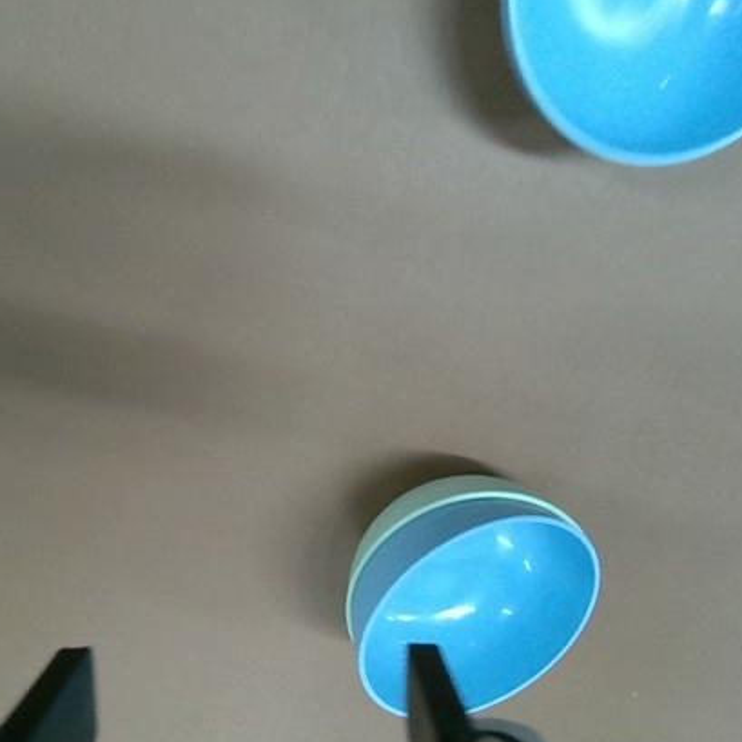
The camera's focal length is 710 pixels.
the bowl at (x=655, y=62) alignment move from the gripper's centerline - Right 0.170 meters, then up 0.201 meters
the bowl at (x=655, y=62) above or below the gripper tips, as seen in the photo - Above
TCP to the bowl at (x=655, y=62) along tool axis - 0.163 meters
